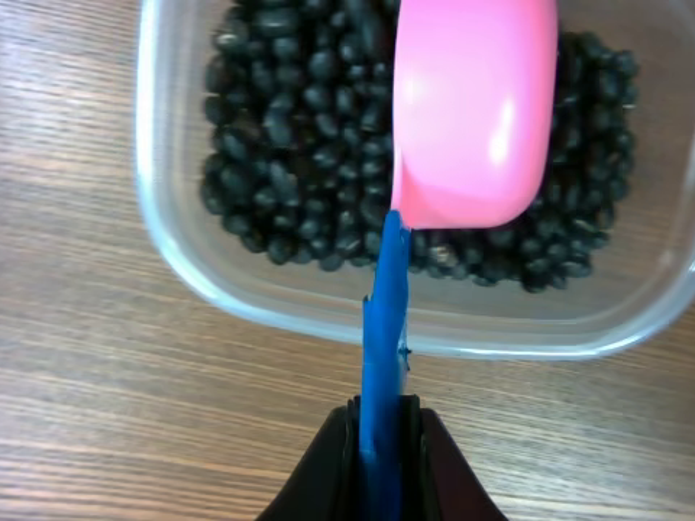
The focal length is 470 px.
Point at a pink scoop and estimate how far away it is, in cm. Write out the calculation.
Position in the image: (475, 44)
Opposite edges: (394, 113), (550, 115)
Span in the image = sqrt((550 - 394)^2 + (115 - 113)^2) = 156 px
True span: about 3.6 cm
Depth = focal length * true span / span in the image = 470 * 3.6 / 156 = 10.8 cm
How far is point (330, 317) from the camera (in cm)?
13.1
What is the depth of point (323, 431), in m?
0.081
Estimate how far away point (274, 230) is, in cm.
13.8
